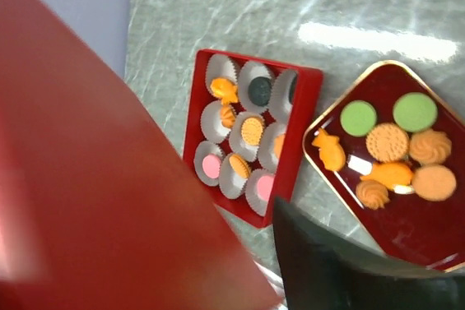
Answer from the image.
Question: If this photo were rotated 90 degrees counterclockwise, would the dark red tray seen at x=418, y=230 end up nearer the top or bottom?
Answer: Top

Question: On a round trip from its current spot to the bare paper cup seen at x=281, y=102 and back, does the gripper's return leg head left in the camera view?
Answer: Yes

